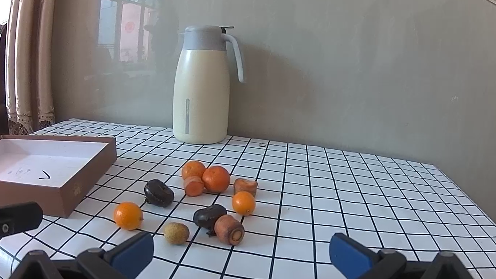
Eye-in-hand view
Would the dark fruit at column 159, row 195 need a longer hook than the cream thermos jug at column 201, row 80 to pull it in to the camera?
No.
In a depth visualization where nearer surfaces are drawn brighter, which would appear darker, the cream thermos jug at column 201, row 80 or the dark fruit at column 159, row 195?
The cream thermos jug.
